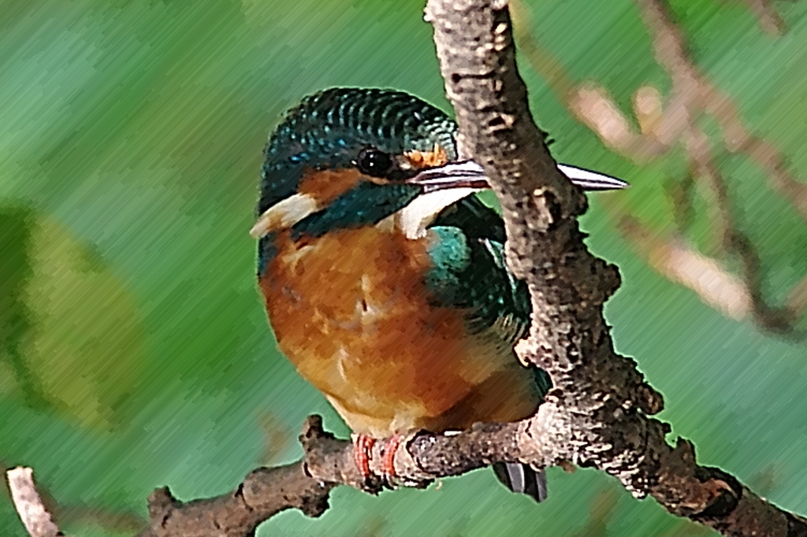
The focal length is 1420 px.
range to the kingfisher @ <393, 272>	365 mm
